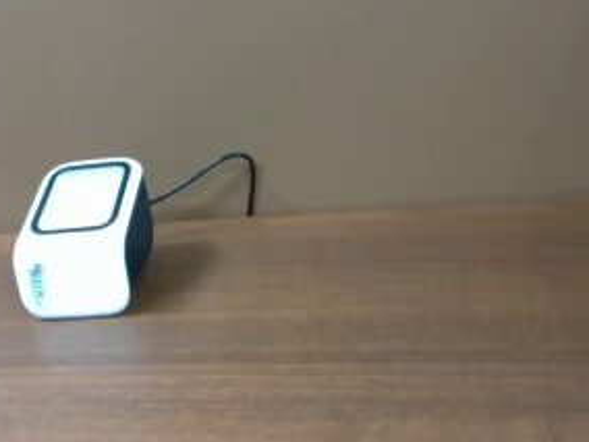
closer to camera (the surface at (339, 372) vs the scanner at (81, 235))	the surface at (339, 372)
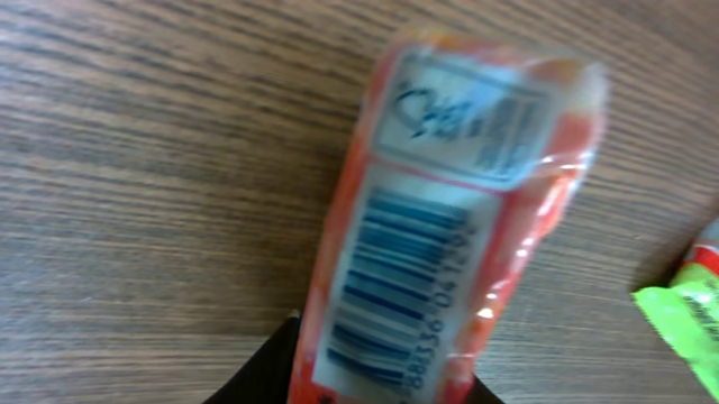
closer to camera (the orange plastic snack packet at (451, 225) vs the surface at (149, 171))	the orange plastic snack packet at (451, 225)
